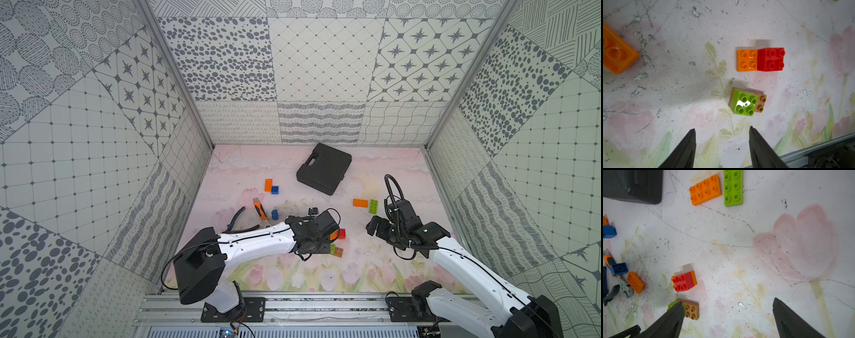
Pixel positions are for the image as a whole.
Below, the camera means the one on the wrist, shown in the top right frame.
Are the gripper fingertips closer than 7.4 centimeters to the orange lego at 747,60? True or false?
False.
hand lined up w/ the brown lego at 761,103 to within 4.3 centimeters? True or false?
False.
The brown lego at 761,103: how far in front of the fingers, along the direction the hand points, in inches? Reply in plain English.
In the pointing direction, the distance still to close between the jaws and the brown lego at 761,103 is 2.8 inches.
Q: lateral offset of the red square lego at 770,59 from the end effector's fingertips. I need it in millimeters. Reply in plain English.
With respect to the gripper tips, the lateral displacement of the red square lego at 770,59 is 69 millimeters right.
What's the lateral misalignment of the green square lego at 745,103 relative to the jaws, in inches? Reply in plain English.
The horizontal offset in the image from the tool tip to the green square lego at 745,103 is 1.3 inches right.
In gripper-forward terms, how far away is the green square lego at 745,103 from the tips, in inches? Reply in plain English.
The along-axis distance from the fingertips to the green square lego at 745,103 works out to 1.8 inches.
